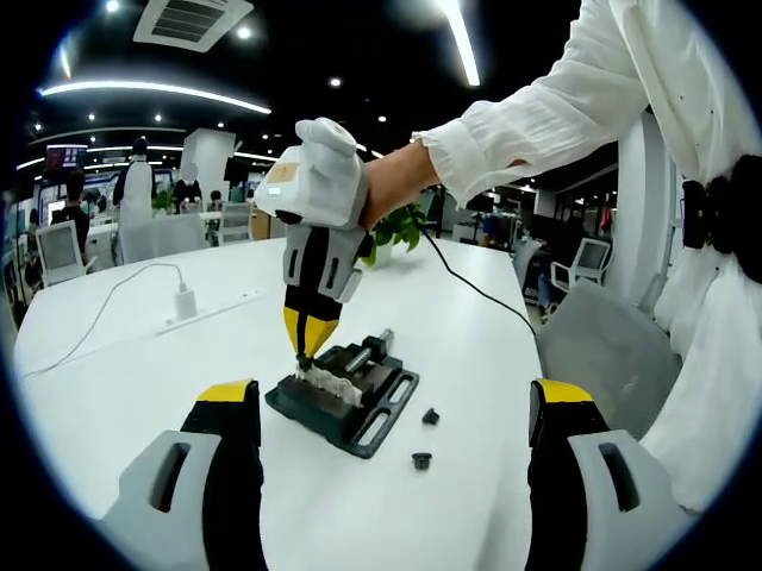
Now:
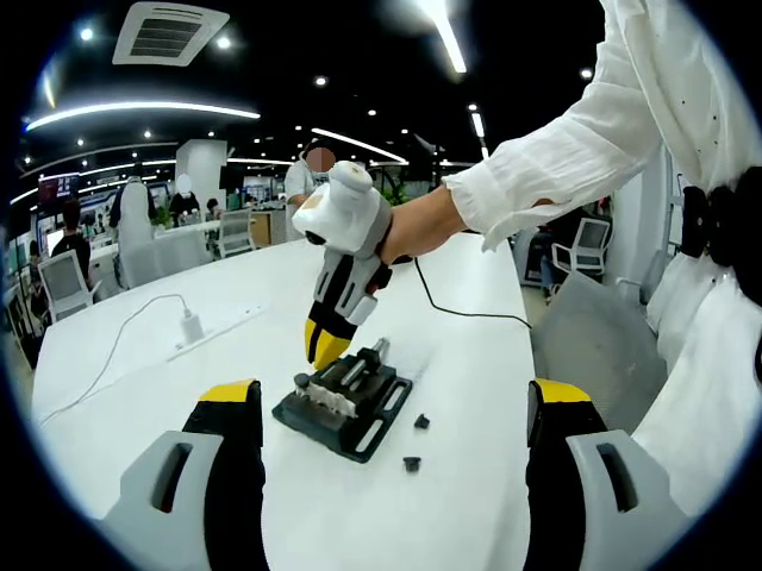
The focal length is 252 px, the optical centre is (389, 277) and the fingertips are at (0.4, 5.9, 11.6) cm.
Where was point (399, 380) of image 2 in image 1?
[405, 373]
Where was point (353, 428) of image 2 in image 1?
[356, 420]
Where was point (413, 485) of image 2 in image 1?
[420, 482]
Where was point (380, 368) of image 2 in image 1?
[386, 359]
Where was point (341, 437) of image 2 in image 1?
[342, 427]
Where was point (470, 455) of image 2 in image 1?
[481, 452]
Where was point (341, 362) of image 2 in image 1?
[343, 350]
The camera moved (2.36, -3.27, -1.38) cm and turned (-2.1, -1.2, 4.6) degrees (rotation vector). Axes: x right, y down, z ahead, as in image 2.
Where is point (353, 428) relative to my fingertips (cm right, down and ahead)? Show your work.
Same point in image 1: (356, 420)
Lens distortion: too large to triangulate
Depth by eye ≈ 23.9 cm
Right of the camera ≈ -4.0 cm
Down from the camera ≈ 16.7 cm
Offset = (right, down, depth) - fingertips = (-4.0, 16.7, 23.9) - (0.4, 5.9, 11.6) = (-4.4, 10.8, 12.3) cm
Would closing now pinch that exact spot? no
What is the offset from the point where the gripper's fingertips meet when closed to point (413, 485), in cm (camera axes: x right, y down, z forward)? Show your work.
Same point in image 1: (420, 482)
Lens distortion: too large to triangulate
Depth by eye ≈ 18.7 cm
Right of the camera ≈ 2.4 cm
Down from the camera ≈ 20.8 cm
Offset = (right, down, depth) - fingertips = (2.4, 20.8, 18.7) - (0.4, 5.9, 11.6) = (2.0, 14.9, 7.1) cm
Would closing now pinch that exact spot? no
